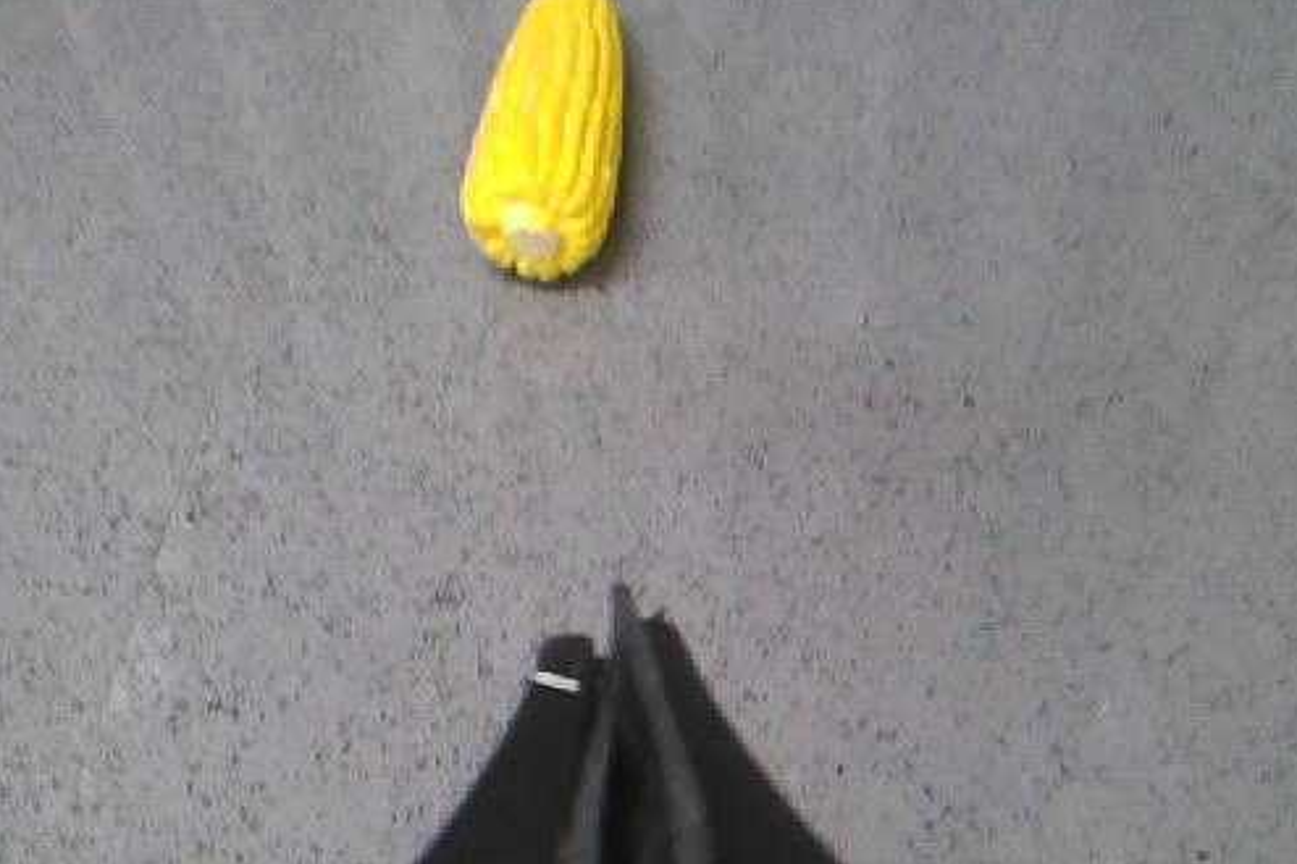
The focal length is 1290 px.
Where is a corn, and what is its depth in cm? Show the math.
Pixel: (539, 185)
Edge pixels: (485, 106), (620, 139)
Size in pixels = sqrt((620 - 485)^2 + (139 - 106)^2) = 139 px
True size ≈ 4.9 cm
Depth = focal length * true size / size in pixels = 1290 * 4.9 / 139 = 45.5 cm
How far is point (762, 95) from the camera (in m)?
0.521
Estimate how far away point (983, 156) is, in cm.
48.4
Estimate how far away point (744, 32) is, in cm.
55.6
